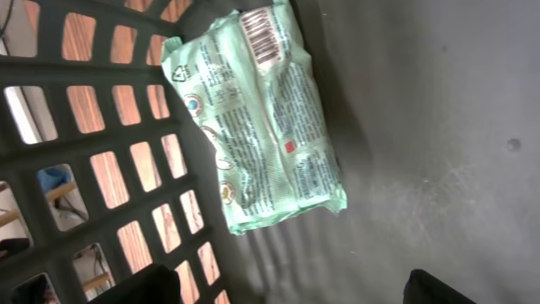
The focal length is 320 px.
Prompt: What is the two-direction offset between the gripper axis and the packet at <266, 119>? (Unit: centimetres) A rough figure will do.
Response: left: 1; up: 2

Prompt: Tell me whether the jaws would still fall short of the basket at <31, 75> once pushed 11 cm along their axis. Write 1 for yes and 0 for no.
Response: 0

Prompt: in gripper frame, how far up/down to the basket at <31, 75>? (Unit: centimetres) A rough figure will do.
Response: up: 5

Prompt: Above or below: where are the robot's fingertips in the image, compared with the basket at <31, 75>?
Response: below

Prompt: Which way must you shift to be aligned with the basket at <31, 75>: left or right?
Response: left

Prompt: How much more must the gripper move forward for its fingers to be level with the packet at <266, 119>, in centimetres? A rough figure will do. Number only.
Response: 10

